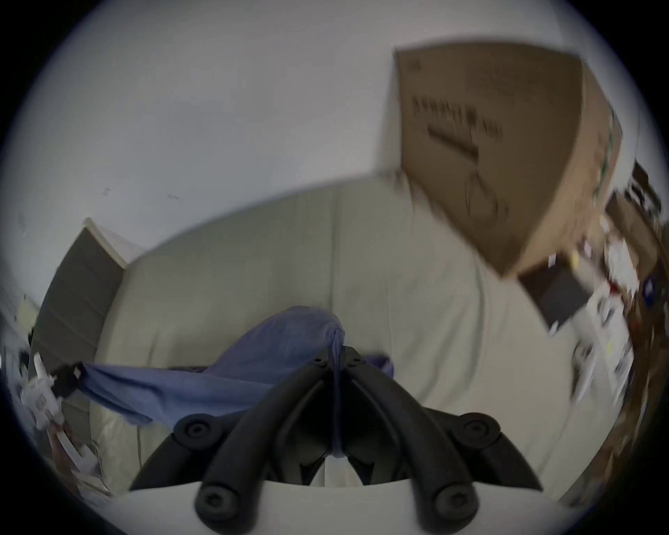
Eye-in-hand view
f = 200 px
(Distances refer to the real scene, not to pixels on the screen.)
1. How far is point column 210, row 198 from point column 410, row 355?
31.4 in
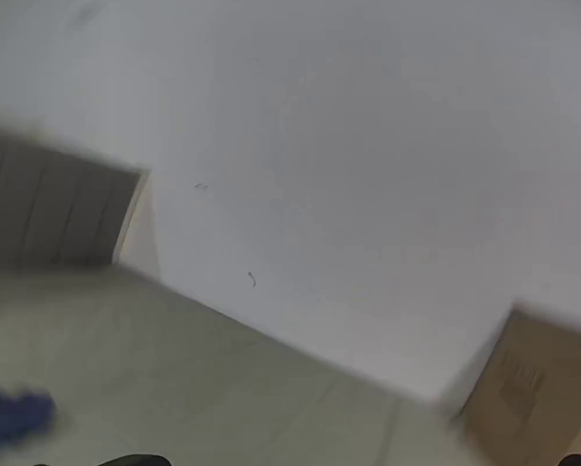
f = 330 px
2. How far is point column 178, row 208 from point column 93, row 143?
23.4 in
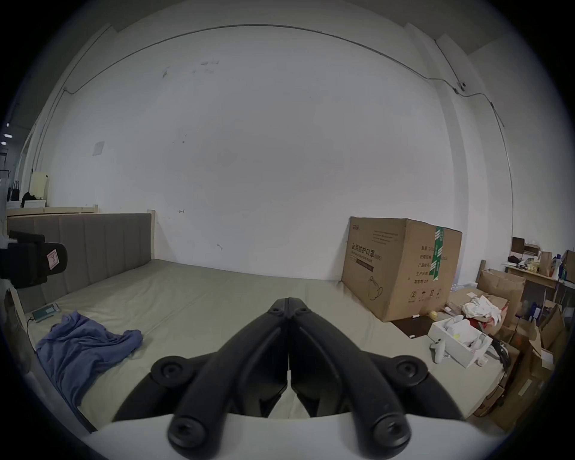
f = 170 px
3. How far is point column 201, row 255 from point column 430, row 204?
81.0 in
